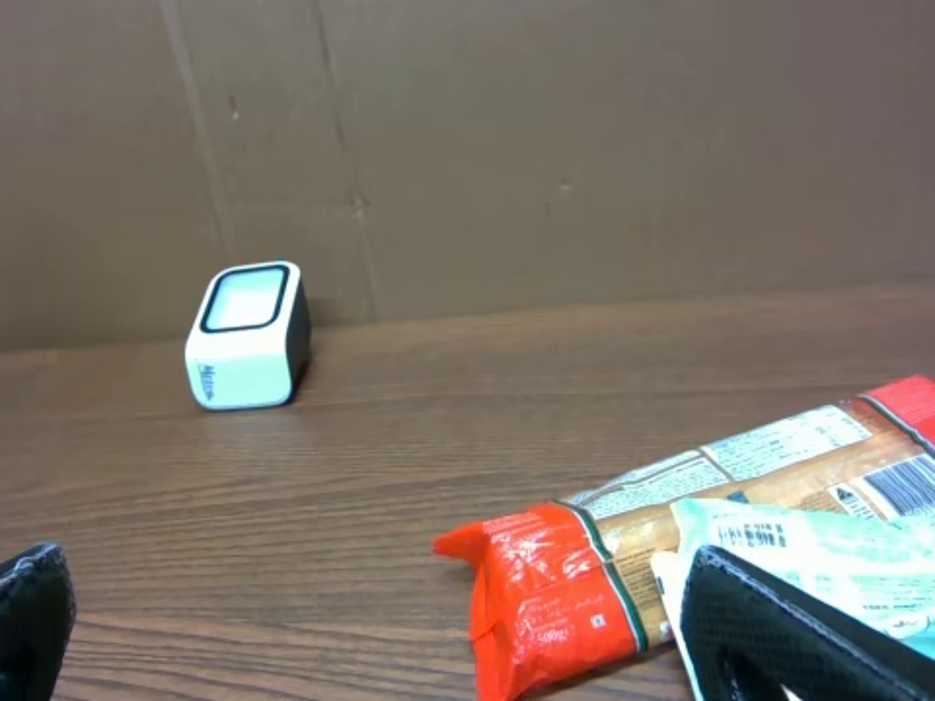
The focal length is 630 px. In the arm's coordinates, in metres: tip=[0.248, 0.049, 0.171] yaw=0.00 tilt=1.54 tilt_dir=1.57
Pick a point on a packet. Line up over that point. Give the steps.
Packet: at (883, 456)
Going straight down, the gripper lands: below the image
Gap right in the image ~ 0.228 m
Gap up in the image ~ 0.184 m
Image right, in the arm's axes = (cos(yaw), sin(yaw)) = (cos(0.00), sin(0.00)) = (1.000, 0.000)
Image up, in the arm's axes = (-sin(yaw), cos(yaw)) = (0.000, 1.000)
Move = gap right * image right + gap up * image up = 0.228 * (1.000, 0.000) + 0.184 * (0.000, 1.000) = (0.228, 0.184) m
New position = tip + move = (0.248, 0.049) + (0.228, 0.184) = (0.476, 0.233) m
Length of the move = sqrt(0.228**2 + 0.184**2) = 0.293 m
Already lined up (within 0.02 m)? 0.293 >= 0.02, so no
